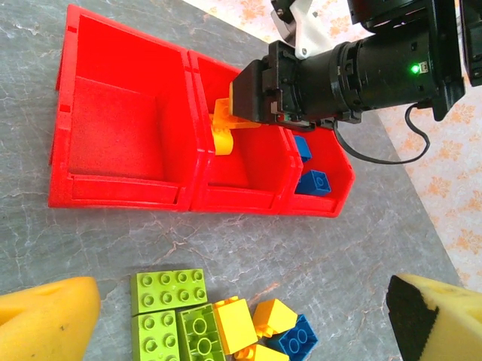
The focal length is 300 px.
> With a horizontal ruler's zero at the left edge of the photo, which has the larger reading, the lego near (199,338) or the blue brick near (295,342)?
the blue brick
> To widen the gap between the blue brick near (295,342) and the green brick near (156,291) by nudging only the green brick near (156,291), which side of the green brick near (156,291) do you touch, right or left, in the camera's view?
right
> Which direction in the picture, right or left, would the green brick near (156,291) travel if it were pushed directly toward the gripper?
right
